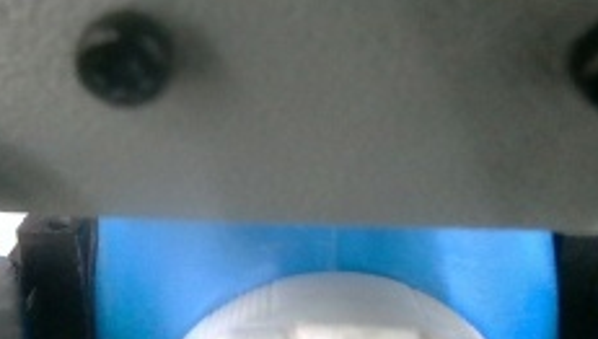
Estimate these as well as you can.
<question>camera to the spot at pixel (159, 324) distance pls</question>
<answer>7.0 centimeters</answer>
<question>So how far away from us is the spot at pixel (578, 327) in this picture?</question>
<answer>8.5 centimeters</answer>
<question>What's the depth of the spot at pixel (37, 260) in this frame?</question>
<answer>7.4 centimeters</answer>
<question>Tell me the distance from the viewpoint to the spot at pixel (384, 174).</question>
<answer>5.4 centimeters</answer>
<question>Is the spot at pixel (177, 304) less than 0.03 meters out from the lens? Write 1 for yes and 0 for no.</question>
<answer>0</answer>
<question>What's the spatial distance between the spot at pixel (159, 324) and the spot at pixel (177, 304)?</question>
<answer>0.4 centimeters</answer>
